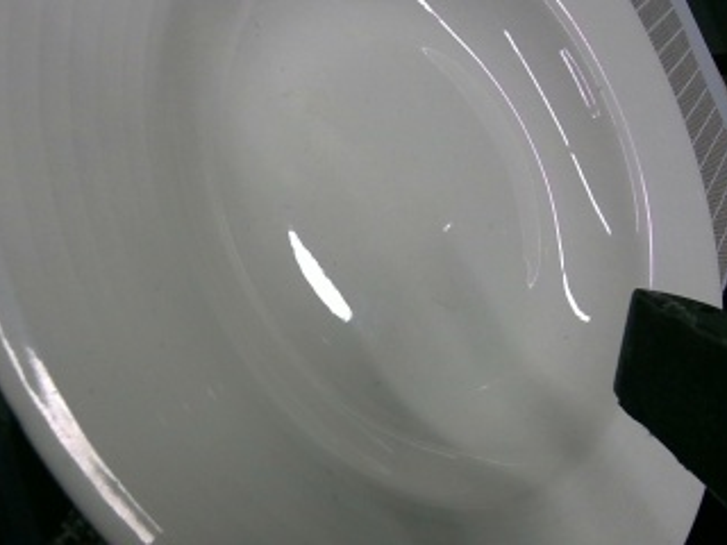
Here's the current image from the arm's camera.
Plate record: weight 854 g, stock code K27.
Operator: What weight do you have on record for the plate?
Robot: The plate's recorded weight is 854 g.
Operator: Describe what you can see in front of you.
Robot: A round, pale dish with a raised rim fills most of the view. A dark gripper finger reaches in from the right edge, and a strip with a fine lined pattern shows at the upper right. The corners at the lower left and lower right are dark.
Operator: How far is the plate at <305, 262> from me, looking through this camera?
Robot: Its depth is about 11.4 cm.
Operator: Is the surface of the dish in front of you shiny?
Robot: Yes, its surface is glossy.
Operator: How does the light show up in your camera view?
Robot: It makes bright, elongated glare spots and thin streaks, while the rest of the view is fairly dim and grey.
